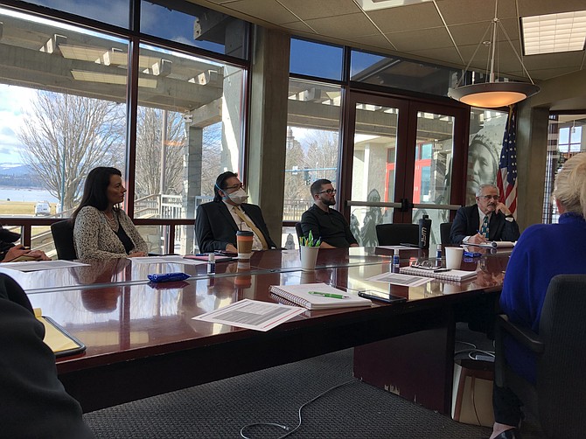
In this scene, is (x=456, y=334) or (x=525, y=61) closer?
(x=456, y=334)

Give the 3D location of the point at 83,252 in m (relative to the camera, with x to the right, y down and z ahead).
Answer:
(-1.20, 0.19, 2.65)

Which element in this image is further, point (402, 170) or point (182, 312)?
point (402, 170)

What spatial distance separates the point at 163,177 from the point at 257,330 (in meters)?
3.75

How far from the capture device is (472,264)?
269cm

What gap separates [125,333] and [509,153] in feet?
21.7

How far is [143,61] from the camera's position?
447 centimetres

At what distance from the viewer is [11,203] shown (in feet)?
12.6

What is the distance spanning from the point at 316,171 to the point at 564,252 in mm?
4188

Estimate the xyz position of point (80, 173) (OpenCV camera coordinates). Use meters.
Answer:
(-1.91, -0.41, 4.14)

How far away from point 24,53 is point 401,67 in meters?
4.31

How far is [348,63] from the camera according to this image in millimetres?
5664

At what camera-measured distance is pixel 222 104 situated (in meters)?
5.07

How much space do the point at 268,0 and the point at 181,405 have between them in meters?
3.46

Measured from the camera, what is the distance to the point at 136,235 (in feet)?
10.1

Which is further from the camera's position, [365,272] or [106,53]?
[106,53]

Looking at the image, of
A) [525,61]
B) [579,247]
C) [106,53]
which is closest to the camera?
[579,247]

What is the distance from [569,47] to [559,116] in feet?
7.10

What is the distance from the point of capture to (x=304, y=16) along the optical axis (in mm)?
4512

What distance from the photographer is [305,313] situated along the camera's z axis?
4.52ft

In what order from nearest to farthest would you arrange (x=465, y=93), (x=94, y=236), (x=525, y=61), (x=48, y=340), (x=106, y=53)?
1. (x=48, y=340)
2. (x=94, y=236)
3. (x=465, y=93)
4. (x=106, y=53)
5. (x=525, y=61)

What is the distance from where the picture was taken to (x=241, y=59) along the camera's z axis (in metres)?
5.04

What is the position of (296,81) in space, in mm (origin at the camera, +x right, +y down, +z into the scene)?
(37, -1645, 5500)
